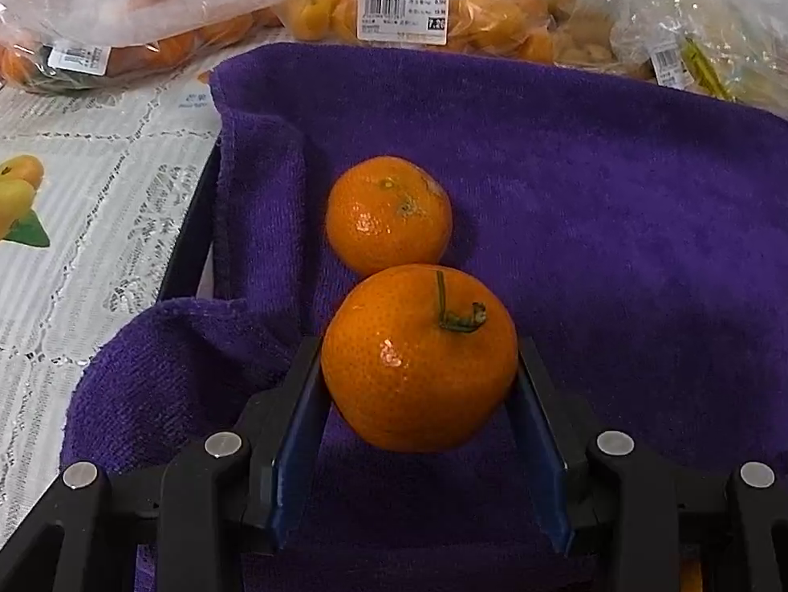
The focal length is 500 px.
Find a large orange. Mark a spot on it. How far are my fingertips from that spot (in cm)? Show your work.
Where the fingertips would meet: pixel (417, 353), depth ≈ 13.1 cm
Large orange: pixel (418, 346), depth ≈ 9.1 cm
Ahead = object depth − fingertip depth = 9.1 − 13.1 = -4.0 cm
Right of the fingertips ≈ 0.0 cm
Down from the fingertips ≈ -1.2 cm
Straight-line distance = √(ahead² + right² + down²) = √((-4.0)² + 0.0² + (-1.2)²) = 4.2 cm
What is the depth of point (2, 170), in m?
0.19
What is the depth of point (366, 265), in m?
0.15
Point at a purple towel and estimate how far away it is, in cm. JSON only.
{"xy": [641, 226], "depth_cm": 20.4}
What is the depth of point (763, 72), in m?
0.24
